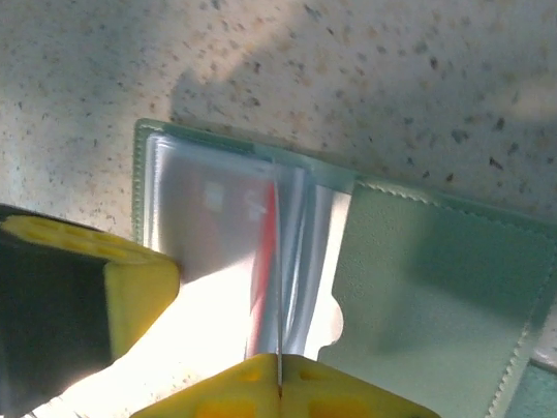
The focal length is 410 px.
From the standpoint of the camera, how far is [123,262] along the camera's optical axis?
0.133 m

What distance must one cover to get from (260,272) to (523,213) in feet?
0.282

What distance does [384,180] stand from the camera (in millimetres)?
123

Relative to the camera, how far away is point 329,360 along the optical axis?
0.140 meters

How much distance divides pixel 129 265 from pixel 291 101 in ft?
0.253

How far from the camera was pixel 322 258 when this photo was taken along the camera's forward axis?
0.441 ft

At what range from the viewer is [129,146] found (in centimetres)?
18.9

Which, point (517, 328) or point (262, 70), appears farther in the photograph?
point (262, 70)

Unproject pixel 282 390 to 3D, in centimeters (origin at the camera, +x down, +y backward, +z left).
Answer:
(3.3, -7.1, -0.1)

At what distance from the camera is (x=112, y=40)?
0.597 feet

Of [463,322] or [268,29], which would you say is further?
[268,29]

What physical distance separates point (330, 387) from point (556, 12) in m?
0.099

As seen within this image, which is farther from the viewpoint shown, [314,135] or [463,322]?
[314,135]

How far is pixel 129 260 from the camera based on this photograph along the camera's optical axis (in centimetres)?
14.0

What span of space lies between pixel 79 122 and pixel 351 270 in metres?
0.161

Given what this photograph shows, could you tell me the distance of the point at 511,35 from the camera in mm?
102

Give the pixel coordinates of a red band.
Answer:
[267, 247]

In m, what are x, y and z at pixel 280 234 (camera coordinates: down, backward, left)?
(0.009, -0.139, -0.001)
